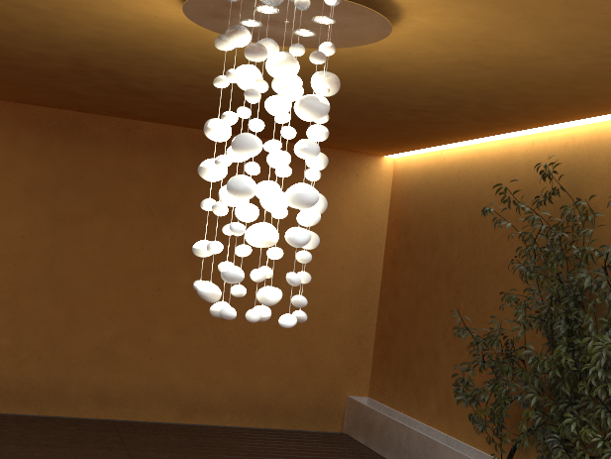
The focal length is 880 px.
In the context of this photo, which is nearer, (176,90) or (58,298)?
(176,90)

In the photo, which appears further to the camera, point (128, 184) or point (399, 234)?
point (399, 234)

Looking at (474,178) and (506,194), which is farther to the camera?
(474,178)

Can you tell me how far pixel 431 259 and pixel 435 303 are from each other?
1.48 feet

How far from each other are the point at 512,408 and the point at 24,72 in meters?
4.60

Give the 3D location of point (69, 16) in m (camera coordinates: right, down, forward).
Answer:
(-1.30, -1.18, 4.81)

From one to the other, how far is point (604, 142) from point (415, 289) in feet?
9.57

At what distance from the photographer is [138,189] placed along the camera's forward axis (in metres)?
8.71

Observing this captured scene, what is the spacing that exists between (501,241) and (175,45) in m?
3.43

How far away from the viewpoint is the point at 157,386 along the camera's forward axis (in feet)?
28.8

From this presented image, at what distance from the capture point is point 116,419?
8639 mm

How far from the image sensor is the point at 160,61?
19.0 ft

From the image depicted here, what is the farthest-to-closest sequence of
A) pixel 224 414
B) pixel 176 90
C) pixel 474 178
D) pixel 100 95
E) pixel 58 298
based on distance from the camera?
pixel 224 414 → pixel 58 298 → pixel 474 178 → pixel 100 95 → pixel 176 90

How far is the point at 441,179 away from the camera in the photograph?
8.54m

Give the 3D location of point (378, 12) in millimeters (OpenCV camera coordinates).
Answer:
(340, -1016, 4193)

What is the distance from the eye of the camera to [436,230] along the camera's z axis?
335 inches

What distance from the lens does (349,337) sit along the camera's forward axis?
9.45 m

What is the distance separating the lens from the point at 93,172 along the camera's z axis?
28.1 ft

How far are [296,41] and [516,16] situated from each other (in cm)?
113

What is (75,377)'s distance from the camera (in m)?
8.51

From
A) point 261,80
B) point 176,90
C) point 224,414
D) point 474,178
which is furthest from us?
point 224,414

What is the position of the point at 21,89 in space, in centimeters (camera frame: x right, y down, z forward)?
(-247, -121, 750)

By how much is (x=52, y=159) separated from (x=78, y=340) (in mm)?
1798
